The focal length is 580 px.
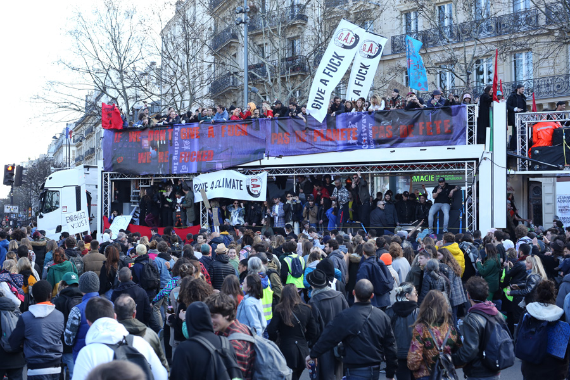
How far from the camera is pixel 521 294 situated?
7996 mm

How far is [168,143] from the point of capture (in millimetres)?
18969

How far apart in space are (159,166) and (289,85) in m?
11.0

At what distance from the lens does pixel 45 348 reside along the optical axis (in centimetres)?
567

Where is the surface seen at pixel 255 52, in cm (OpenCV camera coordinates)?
(-153, -712, 3008)

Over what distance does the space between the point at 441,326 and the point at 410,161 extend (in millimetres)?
11006

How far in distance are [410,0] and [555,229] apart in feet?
59.6

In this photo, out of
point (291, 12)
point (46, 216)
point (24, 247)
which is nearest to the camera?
point (24, 247)

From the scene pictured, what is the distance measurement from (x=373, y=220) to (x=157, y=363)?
12.6 metres

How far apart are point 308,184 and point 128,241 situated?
7.13m

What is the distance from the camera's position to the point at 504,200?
14766mm

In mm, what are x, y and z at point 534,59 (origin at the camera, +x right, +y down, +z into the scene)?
(11526, -6019, 26781)

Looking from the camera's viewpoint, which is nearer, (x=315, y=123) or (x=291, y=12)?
(x=315, y=123)

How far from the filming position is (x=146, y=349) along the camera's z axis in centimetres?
402

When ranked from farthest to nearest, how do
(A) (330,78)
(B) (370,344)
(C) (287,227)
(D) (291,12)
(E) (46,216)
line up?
(D) (291,12)
(E) (46,216)
(A) (330,78)
(C) (287,227)
(B) (370,344)

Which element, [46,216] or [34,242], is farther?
[46,216]

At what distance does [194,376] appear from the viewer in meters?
3.71

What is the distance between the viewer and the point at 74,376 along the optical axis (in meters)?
3.64

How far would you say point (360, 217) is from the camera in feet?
54.5

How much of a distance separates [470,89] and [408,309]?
782 inches

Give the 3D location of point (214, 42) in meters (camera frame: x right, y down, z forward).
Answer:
(-4.42, -9.22, 36.25)

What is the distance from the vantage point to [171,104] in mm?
30219

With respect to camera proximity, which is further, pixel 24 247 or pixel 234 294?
pixel 24 247
